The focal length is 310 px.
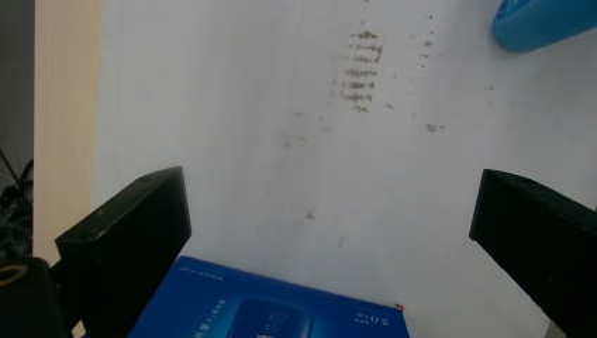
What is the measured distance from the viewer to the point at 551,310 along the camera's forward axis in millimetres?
70

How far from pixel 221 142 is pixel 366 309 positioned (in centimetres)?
22.3

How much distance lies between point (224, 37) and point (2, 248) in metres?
1.536

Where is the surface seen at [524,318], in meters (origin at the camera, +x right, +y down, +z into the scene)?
(0.227, 0.151, 0.305)

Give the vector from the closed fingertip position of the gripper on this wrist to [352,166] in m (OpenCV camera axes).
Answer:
(0.043, -0.010, 0.185)

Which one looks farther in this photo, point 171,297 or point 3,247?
point 3,247

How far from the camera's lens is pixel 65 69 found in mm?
342

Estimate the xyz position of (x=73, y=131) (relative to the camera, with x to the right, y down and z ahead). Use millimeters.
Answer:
(-264, -44, 356)

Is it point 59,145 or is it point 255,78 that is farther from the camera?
point 59,145

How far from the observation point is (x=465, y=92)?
0.275 meters

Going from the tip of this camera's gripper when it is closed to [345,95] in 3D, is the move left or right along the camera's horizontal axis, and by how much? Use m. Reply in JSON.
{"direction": "right", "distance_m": 0.035}

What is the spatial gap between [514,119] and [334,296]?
0.243 m

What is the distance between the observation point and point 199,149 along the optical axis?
12.45 inches

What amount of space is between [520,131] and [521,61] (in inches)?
2.43

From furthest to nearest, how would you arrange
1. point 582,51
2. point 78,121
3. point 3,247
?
point 3,247 > point 78,121 > point 582,51

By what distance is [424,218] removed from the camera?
299 millimetres

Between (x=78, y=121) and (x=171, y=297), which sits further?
(x=78, y=121)

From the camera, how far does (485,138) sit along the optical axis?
0.919 feet

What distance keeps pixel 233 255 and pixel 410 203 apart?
0.635 ft

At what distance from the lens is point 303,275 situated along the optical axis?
1.068 ft

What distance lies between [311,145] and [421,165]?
0.107 meters

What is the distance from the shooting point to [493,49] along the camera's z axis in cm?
26.7

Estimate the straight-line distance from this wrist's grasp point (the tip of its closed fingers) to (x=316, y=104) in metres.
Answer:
0.193

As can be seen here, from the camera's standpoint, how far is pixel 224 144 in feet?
1.023

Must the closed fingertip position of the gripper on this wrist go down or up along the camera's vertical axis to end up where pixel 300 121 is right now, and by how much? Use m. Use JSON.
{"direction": "up", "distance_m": 0.054}

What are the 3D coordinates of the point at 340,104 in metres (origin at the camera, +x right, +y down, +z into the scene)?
(0.039, -0.061, 0.290)

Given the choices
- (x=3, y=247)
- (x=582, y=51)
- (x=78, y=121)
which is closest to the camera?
(x=582, y=51)
